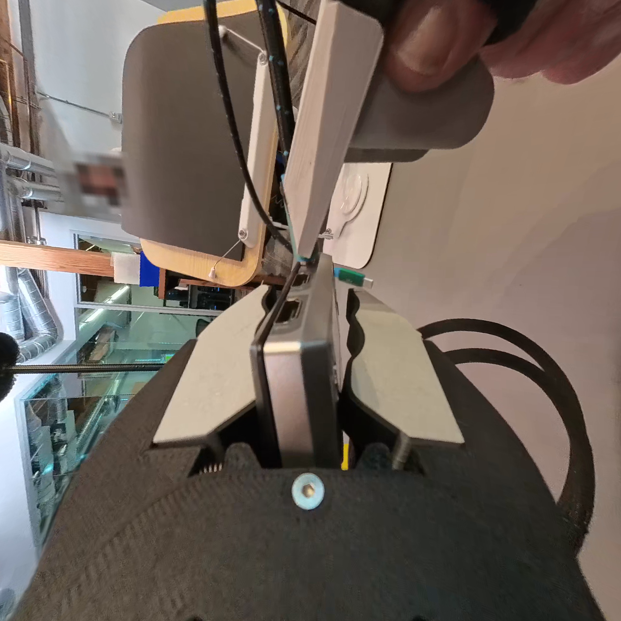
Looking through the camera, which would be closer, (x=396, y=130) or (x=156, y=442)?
(x=156, y=442)

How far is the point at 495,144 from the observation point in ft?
0.735

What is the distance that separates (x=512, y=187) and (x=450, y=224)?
5.7 centimetres

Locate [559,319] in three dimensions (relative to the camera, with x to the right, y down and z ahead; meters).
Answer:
(0.168, 0.006, 0.176)

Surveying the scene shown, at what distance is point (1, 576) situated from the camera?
2.944 meters

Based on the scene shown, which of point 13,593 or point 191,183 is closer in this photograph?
point 191,183

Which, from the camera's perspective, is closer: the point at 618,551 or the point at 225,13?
the point at 618,551

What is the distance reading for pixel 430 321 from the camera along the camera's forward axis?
0.272 m

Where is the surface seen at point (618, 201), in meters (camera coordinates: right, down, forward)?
(0.182, -0.065, 0.154)

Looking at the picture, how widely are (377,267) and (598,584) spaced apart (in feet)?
1.024

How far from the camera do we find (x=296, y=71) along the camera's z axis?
3.372 metres

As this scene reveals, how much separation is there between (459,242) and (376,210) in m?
0.150

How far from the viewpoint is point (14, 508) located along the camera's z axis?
2756 millimetres

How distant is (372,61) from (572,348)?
20.5 centimetres

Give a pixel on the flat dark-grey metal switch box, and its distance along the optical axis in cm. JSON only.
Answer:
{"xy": [295, 396], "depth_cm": 6.1}

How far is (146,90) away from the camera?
383mm

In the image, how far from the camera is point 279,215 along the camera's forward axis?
39.8cm

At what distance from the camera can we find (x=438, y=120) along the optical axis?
0.082 metres
